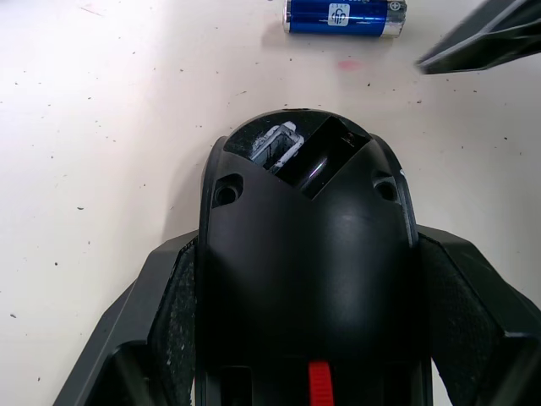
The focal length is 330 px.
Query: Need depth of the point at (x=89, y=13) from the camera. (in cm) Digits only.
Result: 14.1
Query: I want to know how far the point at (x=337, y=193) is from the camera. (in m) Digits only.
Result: 0.085
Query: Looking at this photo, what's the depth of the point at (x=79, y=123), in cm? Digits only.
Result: 12.0
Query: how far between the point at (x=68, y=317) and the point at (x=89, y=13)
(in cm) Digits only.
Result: 12.7
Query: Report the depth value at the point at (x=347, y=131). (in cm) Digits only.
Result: 10.0
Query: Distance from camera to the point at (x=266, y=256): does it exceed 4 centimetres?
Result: Yes
